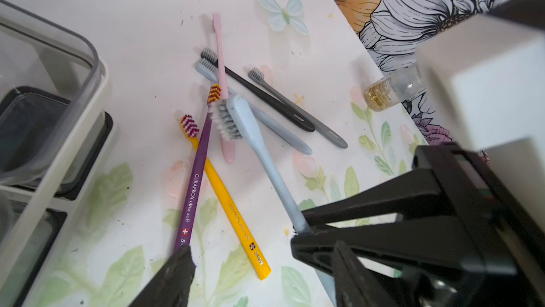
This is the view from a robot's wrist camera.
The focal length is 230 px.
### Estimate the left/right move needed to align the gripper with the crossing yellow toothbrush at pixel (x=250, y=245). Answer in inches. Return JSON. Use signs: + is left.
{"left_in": 0.6}

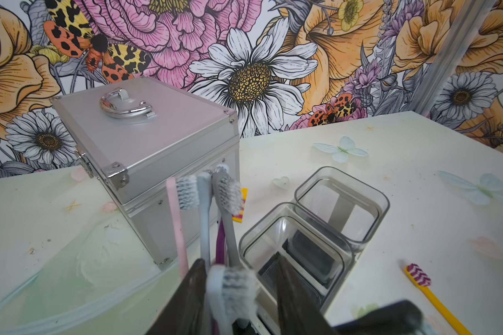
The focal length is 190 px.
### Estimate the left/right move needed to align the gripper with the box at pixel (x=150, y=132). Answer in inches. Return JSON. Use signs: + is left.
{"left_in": 4.0}

